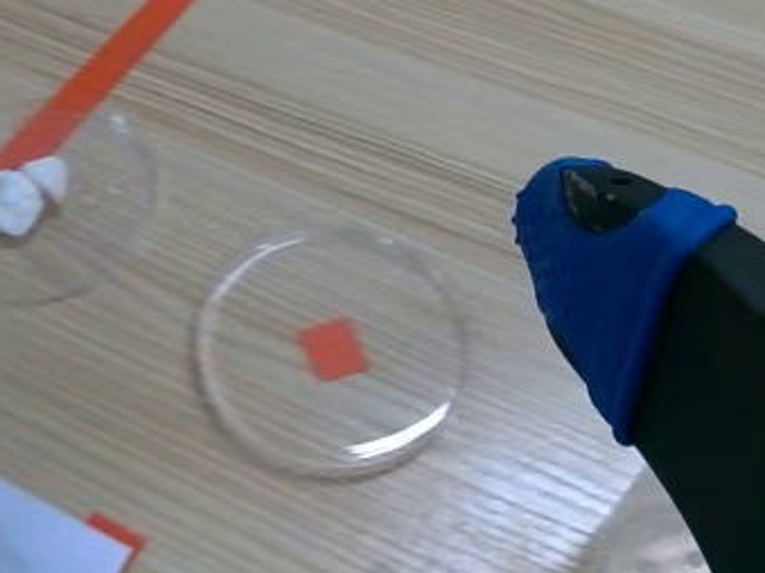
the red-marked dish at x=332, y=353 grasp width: 9.3 cm
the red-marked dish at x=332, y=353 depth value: 30.6 cm
